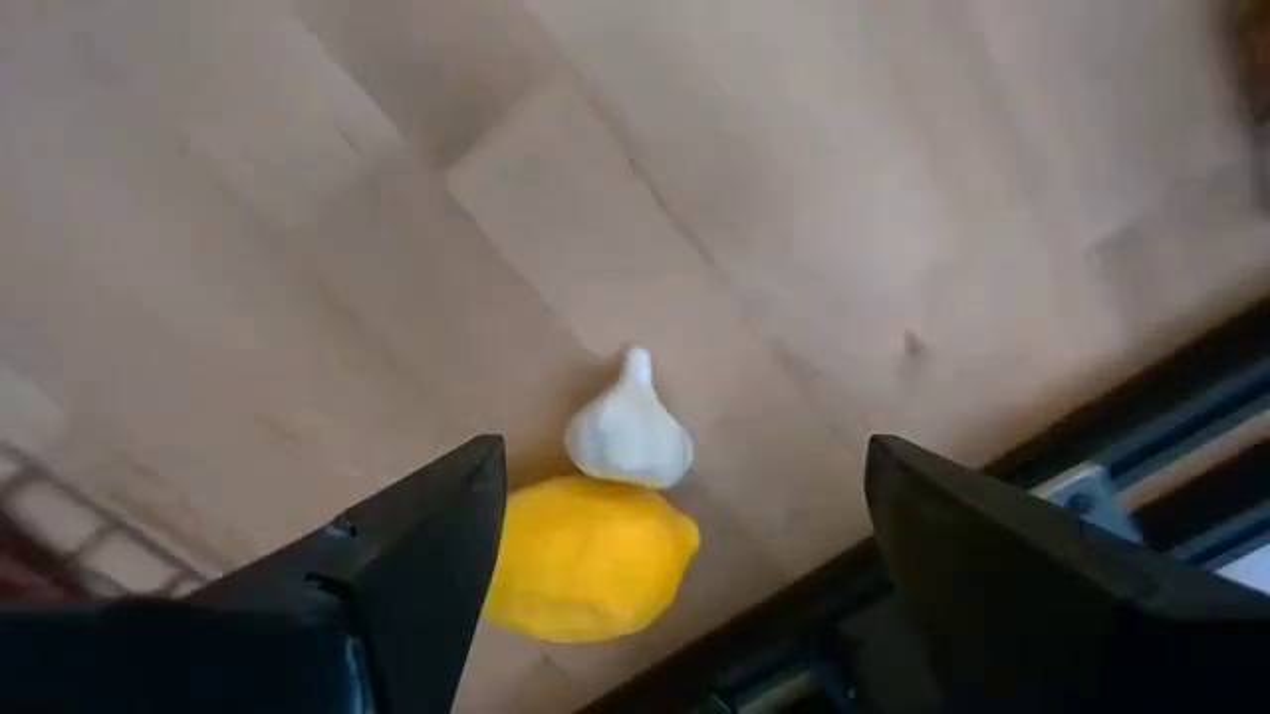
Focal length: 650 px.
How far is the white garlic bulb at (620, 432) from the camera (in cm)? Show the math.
Actual span ≈ 3.3 cm
Edges: (570, 458), (667, 409)
Apparent span = sqrt((667 - 570)^2 + (458 - 409)^2) = 109 px
Distance from the camera = focal length * actual span / apparent span = 650 * 3.3 / 109 = 19.7 cm
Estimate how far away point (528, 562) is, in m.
0.18
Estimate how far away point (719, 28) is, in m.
0.17
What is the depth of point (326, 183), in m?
0.18
